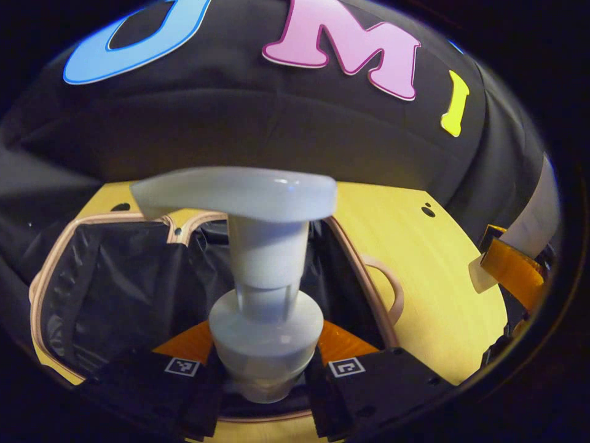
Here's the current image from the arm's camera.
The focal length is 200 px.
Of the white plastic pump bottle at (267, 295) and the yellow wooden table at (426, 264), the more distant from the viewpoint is the yellow wooden table.
